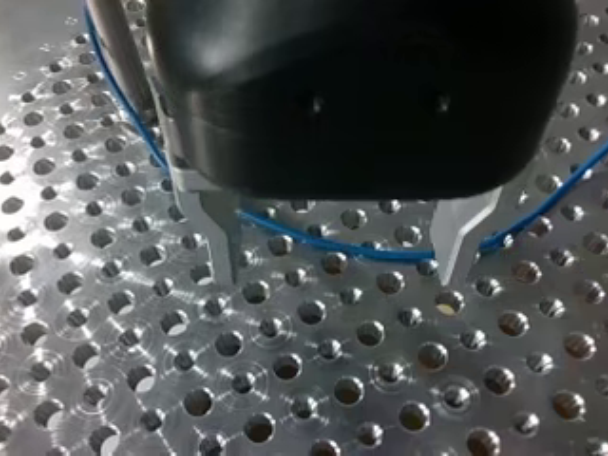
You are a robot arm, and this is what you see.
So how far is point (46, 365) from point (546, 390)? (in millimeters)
Measured point to point, point (46, 365) and point (546, 390) are 152 mm apart.

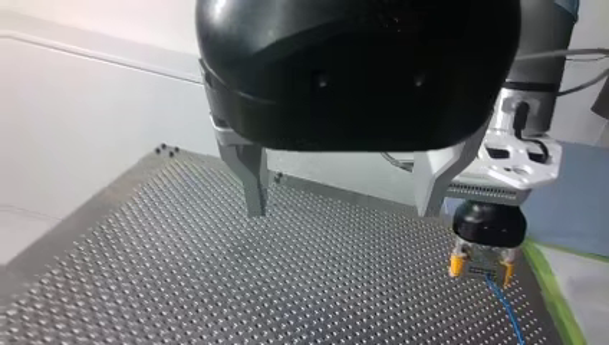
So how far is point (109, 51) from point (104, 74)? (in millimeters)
Measured point to point, point (109, 51) and point (104, 74) are 76 mm apart.

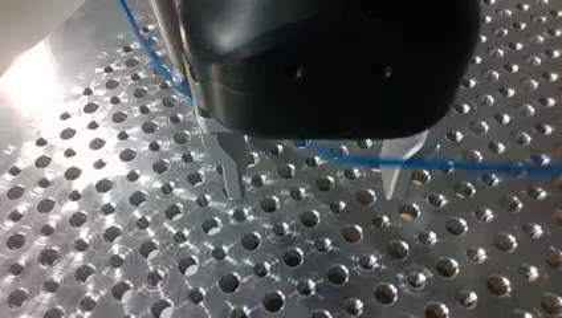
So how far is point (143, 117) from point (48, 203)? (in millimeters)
Measured point to point, point (143, 117) and point (48, 203) are 65 mm apart.

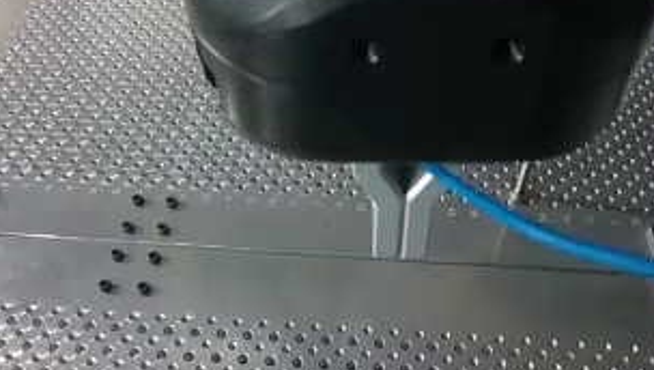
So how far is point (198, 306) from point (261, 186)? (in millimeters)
Measured point to point, point (198, 306) and point (261, 186) are 133 mm apart.

